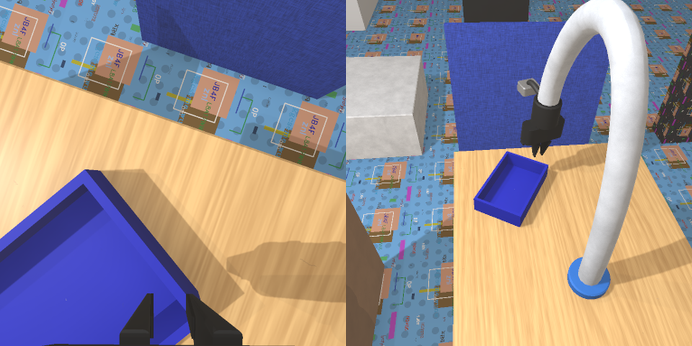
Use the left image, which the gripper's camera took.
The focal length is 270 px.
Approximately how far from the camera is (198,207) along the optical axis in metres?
0.22

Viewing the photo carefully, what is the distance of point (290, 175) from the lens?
0.23 m

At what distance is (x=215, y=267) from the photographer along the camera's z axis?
22.3cm

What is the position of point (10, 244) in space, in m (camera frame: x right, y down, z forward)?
(-0.109, 0.048, 0.178)

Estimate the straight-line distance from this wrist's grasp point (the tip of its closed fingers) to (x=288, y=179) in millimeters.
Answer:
136

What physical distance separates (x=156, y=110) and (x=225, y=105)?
0.709ft

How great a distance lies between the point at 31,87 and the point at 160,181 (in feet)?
0.43

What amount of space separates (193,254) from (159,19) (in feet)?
2.25

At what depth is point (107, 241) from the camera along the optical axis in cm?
21.7

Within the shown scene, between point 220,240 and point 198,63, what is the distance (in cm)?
76.7

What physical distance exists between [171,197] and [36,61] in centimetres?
86.2

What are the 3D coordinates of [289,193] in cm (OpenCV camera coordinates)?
(9.3, 1.6, 22.5)

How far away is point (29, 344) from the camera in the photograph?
0.21 meters

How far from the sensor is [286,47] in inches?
26.42

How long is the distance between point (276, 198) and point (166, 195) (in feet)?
0.29

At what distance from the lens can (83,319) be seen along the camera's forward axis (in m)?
0.22

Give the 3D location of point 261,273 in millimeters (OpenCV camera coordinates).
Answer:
(70, 80, 224)

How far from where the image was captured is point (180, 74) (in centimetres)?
87.3

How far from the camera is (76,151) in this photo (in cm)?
22.0
